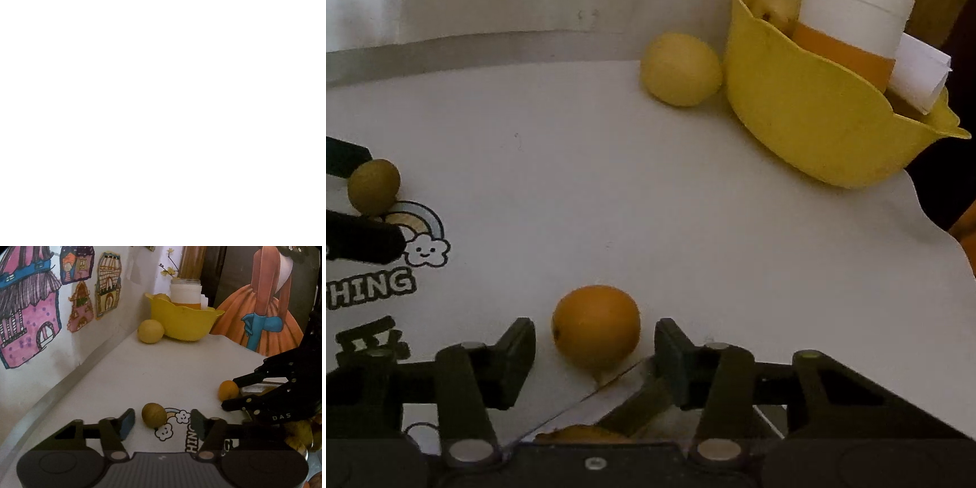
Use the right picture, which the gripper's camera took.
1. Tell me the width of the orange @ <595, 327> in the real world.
3.5 centimetres
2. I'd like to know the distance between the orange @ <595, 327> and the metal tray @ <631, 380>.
3.0 centimetres
